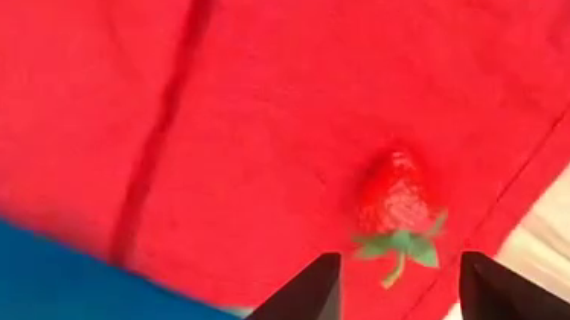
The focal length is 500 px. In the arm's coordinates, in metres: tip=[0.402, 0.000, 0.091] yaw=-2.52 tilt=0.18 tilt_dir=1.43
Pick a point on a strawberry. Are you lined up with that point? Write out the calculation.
Strawberry: pixel (395, 201)
Where the gripper would land: (417, 125)
Gap right in the picture ≈ -0.006 m
Gap up in the picture ≈ -0.022 m
Picture right, in the arm's axes = (cos(yaw), sin(yaw)) = (cos(-2.52), sin(-2.52)) = (-0.813, -0.582)
Picture up, in the arm's axes = (-sin(yaw), cos(yaw)) = (0.582, -0.813)
Move = gap right × picture right + gap up × picture up = -0.006 × (-0.813, -0.582) + (-0.022) × (0.582, -0.813) = (-0.008, 0.021) m
Target = tip + move = (0.402, 0.000) + (-0.008, 0.021) = (0.394, 0.021) m
Distance to move = √((-0.008)² + 0.021²) = 0.022 m
Lined up (within 0.02 m)? 0.022 ≥ 0.02, so no
